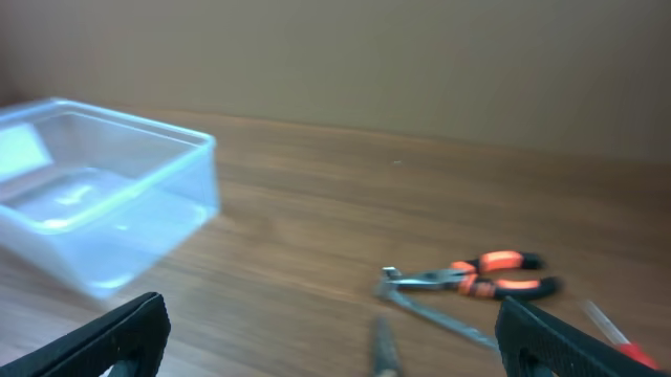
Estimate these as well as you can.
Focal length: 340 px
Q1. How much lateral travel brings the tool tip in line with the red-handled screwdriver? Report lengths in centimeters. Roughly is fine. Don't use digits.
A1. right: twenty-three centimetres

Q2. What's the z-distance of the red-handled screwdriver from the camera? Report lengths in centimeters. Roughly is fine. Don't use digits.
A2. twenty-nine centimetres

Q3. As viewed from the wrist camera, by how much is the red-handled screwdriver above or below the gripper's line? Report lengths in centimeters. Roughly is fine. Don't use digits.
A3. down: fifteen centimetres

